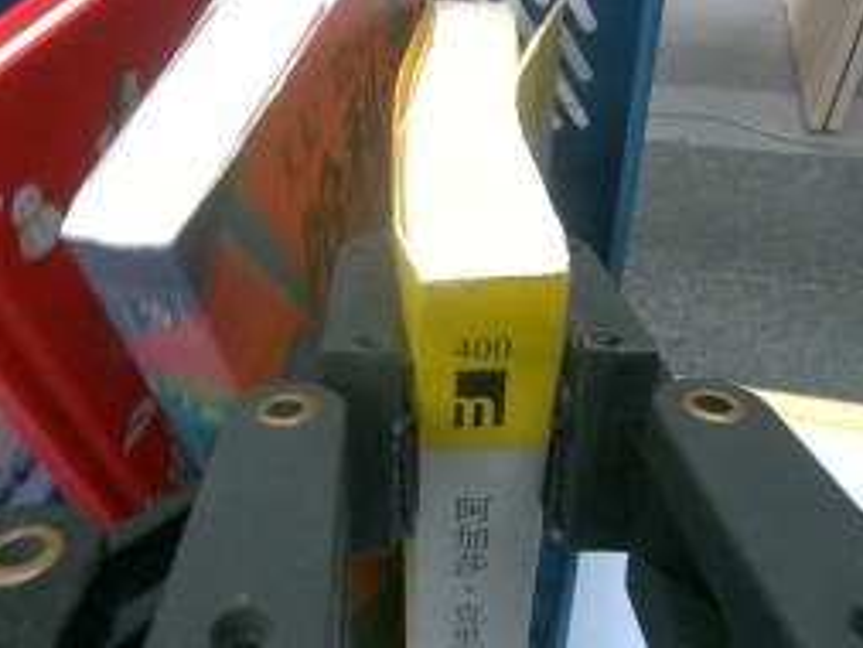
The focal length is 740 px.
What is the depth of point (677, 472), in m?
0.066
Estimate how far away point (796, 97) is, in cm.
153.7
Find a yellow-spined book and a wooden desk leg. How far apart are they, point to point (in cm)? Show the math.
Yellow-spined book: at (479, 230), depth ≈ 8.1 cm
Wooden desk leg: at (837, 5), depth ≈ 136.6 cm
Offset in the image plane ≈ 93.1 cm
Depth offset = 136.6 - 8.1 = 128.5 cm
Straight-line distance = √(offset in the image plane² + depth offset²) = √(93.1² + 128.5²) = 158.7 cm
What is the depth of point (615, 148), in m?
0.264
